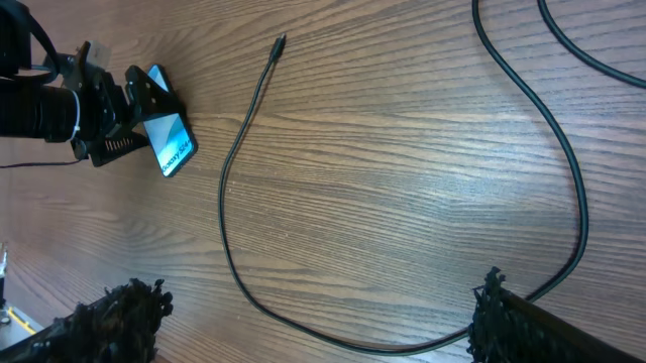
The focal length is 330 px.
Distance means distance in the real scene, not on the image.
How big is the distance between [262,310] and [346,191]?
0.17 meters

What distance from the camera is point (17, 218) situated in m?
0.73

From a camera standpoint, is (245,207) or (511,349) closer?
(511,349)

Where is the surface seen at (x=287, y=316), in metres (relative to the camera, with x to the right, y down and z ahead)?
(-0.036, 0.149, 0.357)

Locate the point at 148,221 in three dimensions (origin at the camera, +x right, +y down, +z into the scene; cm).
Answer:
(-25.6, 6.2, 48.6)

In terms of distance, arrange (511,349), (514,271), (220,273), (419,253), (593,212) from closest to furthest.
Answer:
(511,349) < (593,212) < (514,271) < (419,253) < (220,273)

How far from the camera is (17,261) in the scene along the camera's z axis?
2.375ft

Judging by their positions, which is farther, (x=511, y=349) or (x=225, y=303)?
(x=225, y=303)

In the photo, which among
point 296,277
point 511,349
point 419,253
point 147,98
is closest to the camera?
point 511,349

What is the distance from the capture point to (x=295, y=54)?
1.185 feet

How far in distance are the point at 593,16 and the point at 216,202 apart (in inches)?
15.83

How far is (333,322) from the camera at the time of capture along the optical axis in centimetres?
32.9

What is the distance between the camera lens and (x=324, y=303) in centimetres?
33.5

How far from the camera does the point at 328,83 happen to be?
0.34 m

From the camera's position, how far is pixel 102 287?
0.55 m

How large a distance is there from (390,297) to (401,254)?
0.04 meters

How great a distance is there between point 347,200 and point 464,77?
151 millimetres

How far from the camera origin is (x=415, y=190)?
0.962 feet

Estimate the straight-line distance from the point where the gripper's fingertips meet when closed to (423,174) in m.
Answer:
0.22

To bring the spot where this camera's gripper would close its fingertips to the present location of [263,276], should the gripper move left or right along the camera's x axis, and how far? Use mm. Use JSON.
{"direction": "left", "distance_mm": 64}

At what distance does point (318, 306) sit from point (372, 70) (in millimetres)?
243

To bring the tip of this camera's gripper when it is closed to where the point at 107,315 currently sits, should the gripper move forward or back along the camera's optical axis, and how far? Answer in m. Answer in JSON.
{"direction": "back", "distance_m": 0.023}

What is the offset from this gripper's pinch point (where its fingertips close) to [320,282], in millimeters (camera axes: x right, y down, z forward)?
(0, 72, 243)

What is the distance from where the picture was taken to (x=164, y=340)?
1.508 feet

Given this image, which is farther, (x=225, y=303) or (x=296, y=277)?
(x=225, y=303)

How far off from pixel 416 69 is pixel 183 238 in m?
0.36

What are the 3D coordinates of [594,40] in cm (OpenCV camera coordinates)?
(19.6, -10.0, 23.3)
